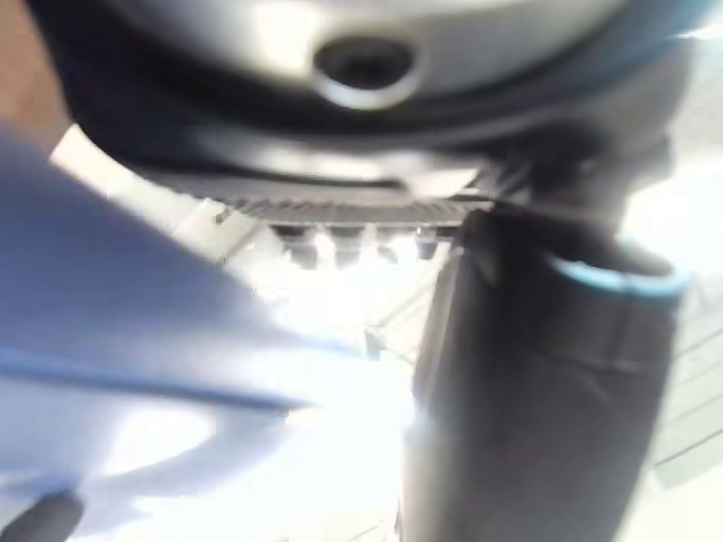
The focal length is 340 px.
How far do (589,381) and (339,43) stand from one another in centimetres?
5.7

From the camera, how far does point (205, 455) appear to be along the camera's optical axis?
0.306ft

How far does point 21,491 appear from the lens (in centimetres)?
7.5

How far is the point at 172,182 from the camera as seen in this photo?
6.0 cm

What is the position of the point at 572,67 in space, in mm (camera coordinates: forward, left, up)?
(42, -26, 25)

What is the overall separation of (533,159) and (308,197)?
0.122ft

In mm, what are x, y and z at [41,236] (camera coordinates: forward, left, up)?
(55, 50, 5)

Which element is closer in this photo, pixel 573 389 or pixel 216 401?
pixel 573 389

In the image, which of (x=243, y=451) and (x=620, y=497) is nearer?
(x=620, y=497)

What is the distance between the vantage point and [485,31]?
0.039m

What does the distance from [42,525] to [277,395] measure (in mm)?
64

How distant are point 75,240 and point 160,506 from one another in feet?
0.349

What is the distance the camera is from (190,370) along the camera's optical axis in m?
0.066

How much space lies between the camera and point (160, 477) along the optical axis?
9.7 centimetres

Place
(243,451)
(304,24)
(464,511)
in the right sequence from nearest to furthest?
(304,24), (464,511), (243,451)

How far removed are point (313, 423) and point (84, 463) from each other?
51 millimetres

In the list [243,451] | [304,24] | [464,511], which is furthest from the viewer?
[243,451]

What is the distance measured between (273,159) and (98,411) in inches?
2.14

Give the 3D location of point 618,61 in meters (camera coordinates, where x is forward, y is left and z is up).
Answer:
(0.041, -0.032, 0.026)

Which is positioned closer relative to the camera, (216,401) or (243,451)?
(216,401)

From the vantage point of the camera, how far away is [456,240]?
0.068 m

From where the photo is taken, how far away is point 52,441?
0.209 feet

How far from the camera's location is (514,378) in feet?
0.172
